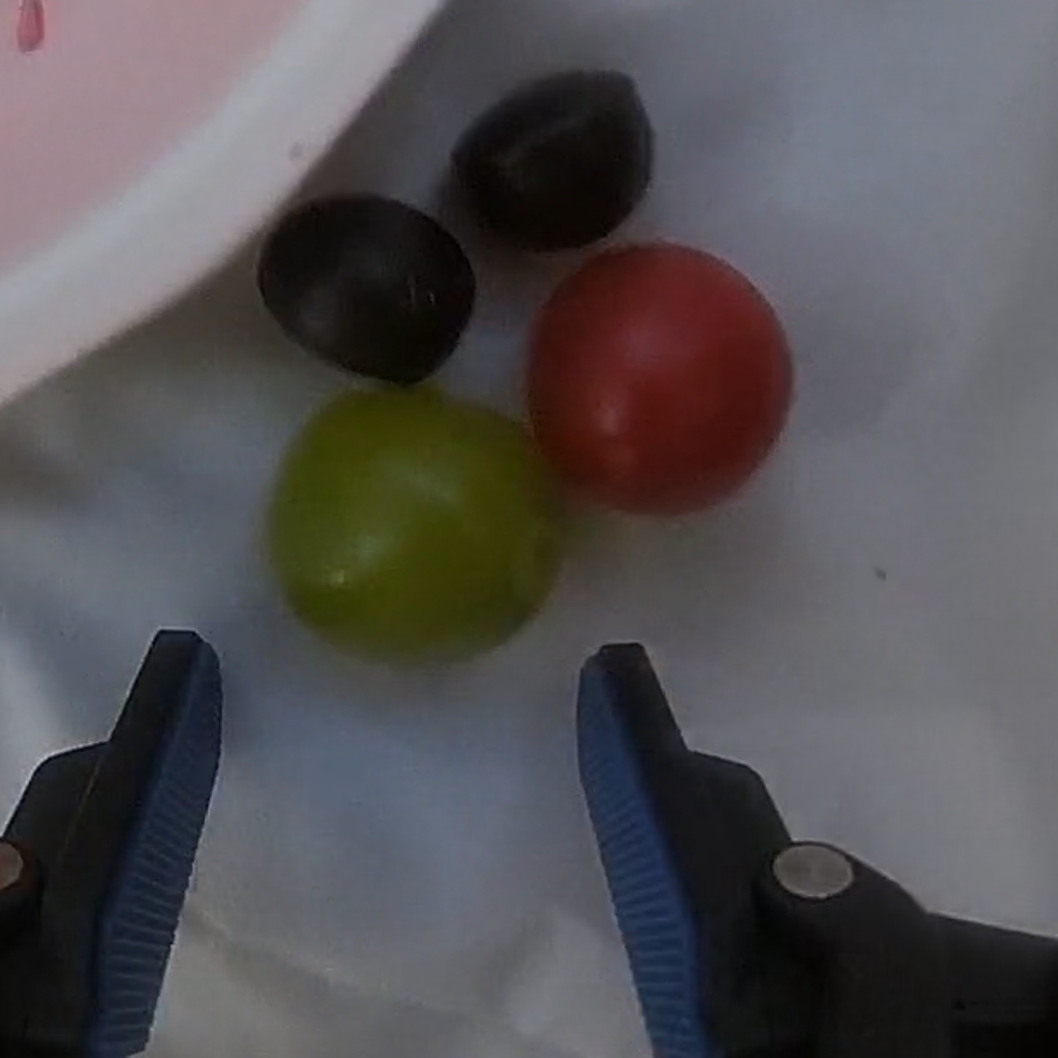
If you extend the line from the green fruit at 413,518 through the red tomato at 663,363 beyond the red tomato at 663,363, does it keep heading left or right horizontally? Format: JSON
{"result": "right"}
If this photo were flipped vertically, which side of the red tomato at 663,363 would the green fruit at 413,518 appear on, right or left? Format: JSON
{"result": "left"}
